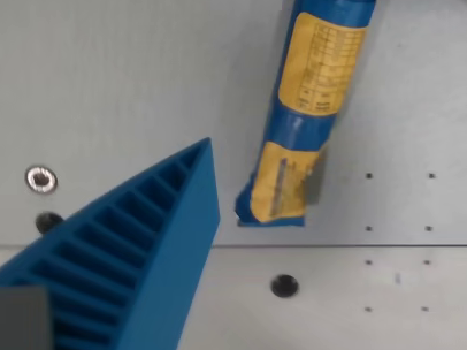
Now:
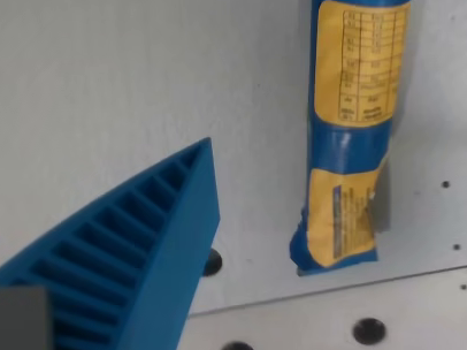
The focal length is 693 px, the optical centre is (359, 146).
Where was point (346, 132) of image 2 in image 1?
[299, 117]
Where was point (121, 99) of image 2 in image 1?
[120, 56]
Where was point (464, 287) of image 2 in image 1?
[368, 262]
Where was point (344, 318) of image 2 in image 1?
[266, 271]
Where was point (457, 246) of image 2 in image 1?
[369, 228]
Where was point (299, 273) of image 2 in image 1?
[239, 224]
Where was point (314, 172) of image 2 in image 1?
[268, 144]
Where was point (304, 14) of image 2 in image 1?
[283, 18]
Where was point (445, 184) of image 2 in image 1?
[368, 176]
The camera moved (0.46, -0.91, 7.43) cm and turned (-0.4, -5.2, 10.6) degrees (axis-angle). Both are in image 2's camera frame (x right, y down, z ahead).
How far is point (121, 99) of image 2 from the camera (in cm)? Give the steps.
Match in image 1: (120, 56)
Lens distortion: small
Without the rotation = (120, 56) rotated by (0.4, 5.2, -10.6) degrees = (176, 92)
Shift in x = 176 - 121 = 55 px
Pixels from centre = 176 - 359 = -183 px
Depth = (focal length × move right - pixels from centre × move ahead) / shift = (693 × 0.46 - (-183) × 7.43) / 55 = (318.78 - (-1359.69)) / 55 = 1678.47 / 55 = 30.5 cm
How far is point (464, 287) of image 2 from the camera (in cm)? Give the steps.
Match in image 1: (368, 262)
Lens distortion: small
Without the rotation = (368, 262) rotated by (0.4, 5.2, -10.6) degrees = (452, 248)
Shift in y = 248 - 287 = -39 px
Pixels from centre = 248 - 146 = 102 px
Depth = (focal length × move down - pixels from centre × move ahead) / shift = (693 × (-0.91) - 102 × 7.43) / (-39) = (-630.63 - 757.86) / (-39) = -1388.49 / (-39) = 35.6 cm
